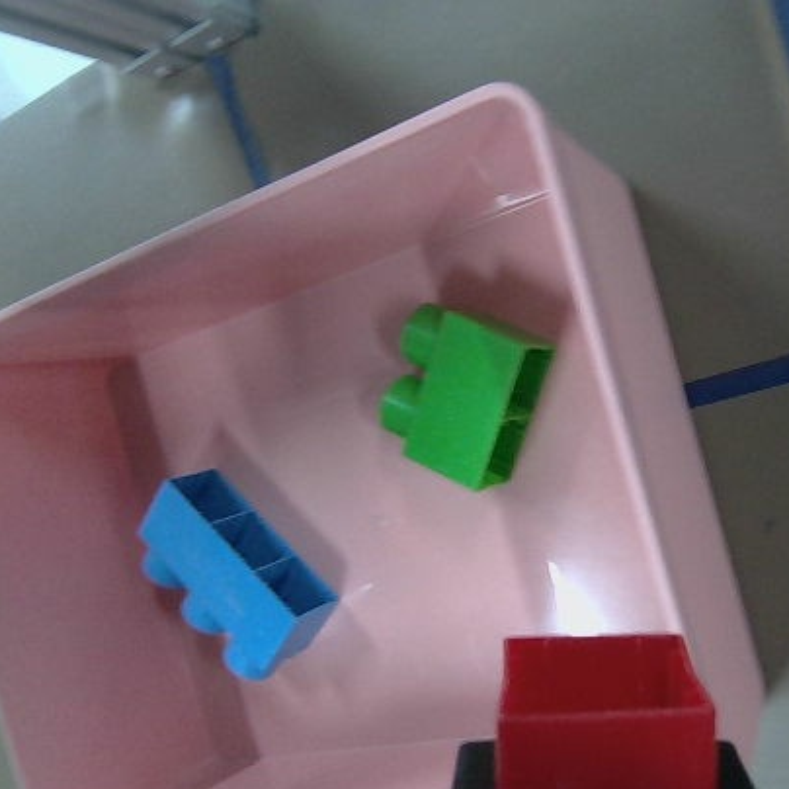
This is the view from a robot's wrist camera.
Width-wise, the block @ [254, 594] comes in at 0.059 metres.
Along its longest axis, the block @ [254, 594] measures 0.099 metres.
Relative to the camera, the block @ [254, 594] sits at a depth of 0.417 metres.
